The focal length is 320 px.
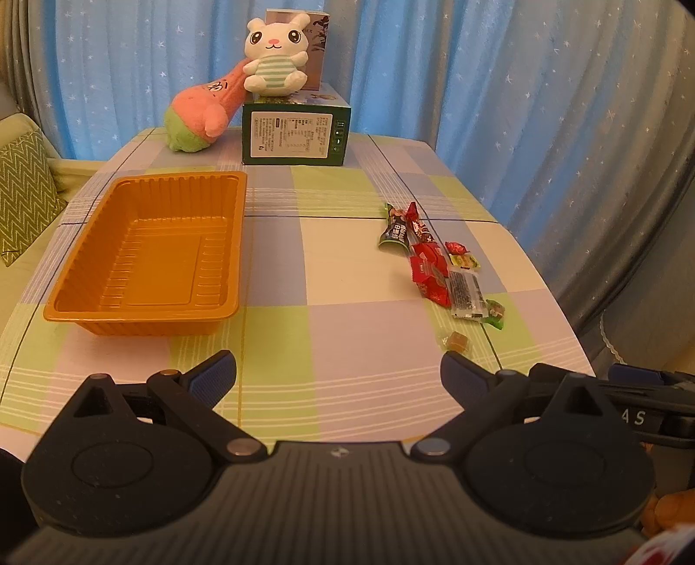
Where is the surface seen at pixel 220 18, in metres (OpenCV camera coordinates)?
(-0.349, -0.753, 0.683)

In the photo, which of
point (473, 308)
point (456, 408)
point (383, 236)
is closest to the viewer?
point (456, 408)

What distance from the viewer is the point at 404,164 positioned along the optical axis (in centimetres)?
70.0

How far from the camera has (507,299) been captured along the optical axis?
1.407 feet

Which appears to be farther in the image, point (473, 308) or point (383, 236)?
point (383, 236)

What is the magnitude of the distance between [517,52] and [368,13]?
42.6cm

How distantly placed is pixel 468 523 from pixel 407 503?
0.011 meters

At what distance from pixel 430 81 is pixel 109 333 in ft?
2.909

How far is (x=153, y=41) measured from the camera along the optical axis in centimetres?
69.3

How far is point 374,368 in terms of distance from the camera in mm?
326

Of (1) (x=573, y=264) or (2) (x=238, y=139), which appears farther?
(1) (x=573, y=264)

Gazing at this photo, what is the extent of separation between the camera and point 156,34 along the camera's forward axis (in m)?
0.674

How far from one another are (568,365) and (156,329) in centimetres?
50.7

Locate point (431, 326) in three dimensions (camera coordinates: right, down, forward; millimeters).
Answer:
(112, 61, 377)

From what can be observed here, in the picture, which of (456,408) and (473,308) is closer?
(456,408)

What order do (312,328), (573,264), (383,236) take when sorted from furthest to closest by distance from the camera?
(573,264) > (383,236) > (312,328)

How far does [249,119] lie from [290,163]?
0.124 m

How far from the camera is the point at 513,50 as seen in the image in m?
0.647

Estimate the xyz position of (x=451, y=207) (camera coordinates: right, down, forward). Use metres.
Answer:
(0.215, -0.129, 0.587)

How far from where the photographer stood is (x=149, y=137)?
2.178ft

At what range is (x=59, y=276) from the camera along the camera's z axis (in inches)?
10.00

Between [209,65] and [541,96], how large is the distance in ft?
3.265

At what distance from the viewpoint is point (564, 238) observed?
3.328ft
